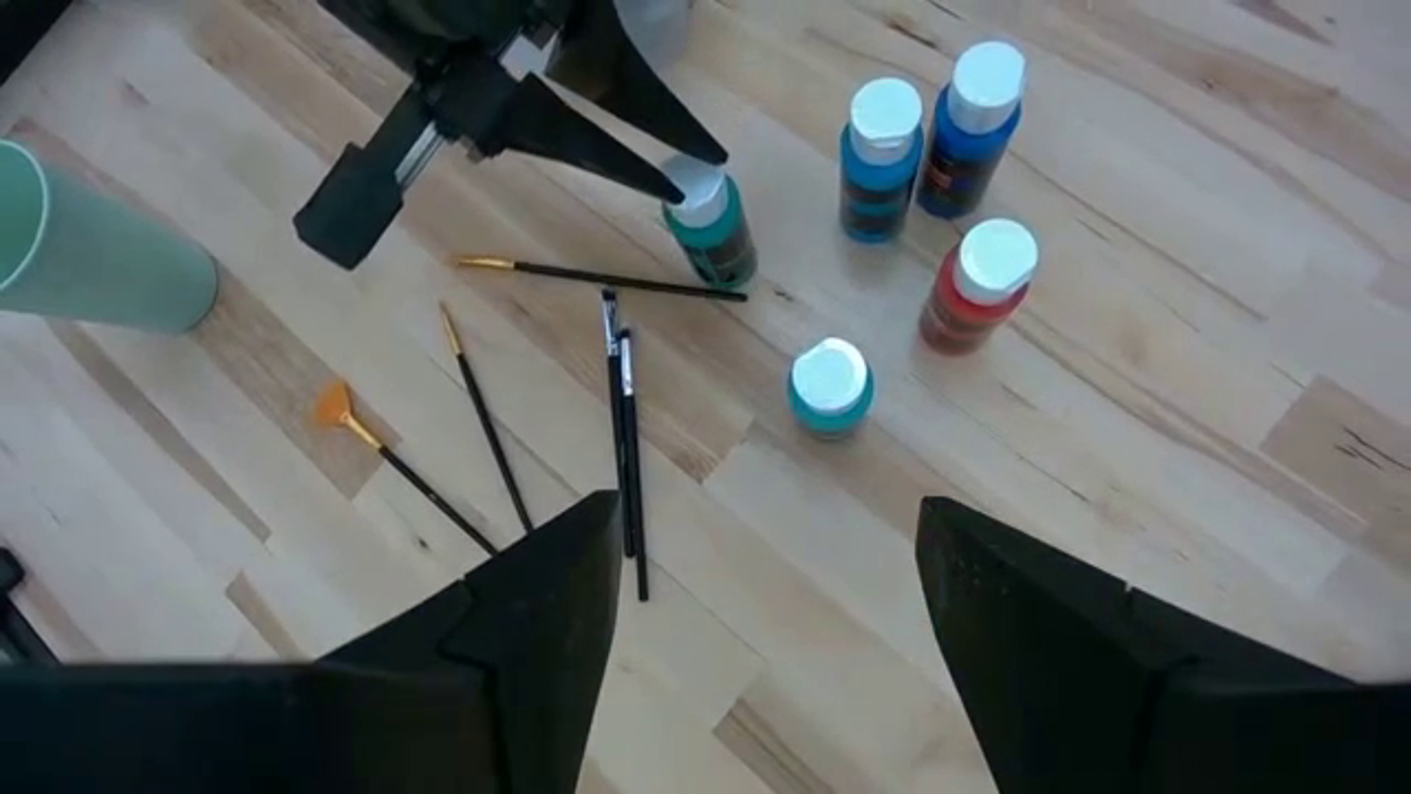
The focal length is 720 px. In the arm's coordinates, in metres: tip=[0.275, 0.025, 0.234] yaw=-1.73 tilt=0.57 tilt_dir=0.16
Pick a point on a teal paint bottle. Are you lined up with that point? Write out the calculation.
Teal paint bottle: at (711, 232)
Spot straight below the gripper: (831, 527)
Error right in the picture ~ -0.044 m
Error up in the picture ~ 0.120 m
Picture right, in the arm's axes = (cos(yaw), sin(yaw)) = (cos(-1.73), sin(-1.73)) = (-0.159, -0.987)
Picture up, in the arm's axes = (-sin(yaw), cos(yaw)) = (0.987, -0.159)
Move = error right * picture right + error up * picture up = -0.044 * (-0.159, -0.987) + 0.120 * (0.987, -0.159) = (0.125, 0.024) m
Target = tip + move = (0.275, 0.025) + (0.125, 0.024) = (0.400, 0.049) m
Distance to move = sqrt(0.125**2 + 0.024**2) = 0.127 m
Lined up (within 0.02 m)? 0.127 >= 0.02, so no
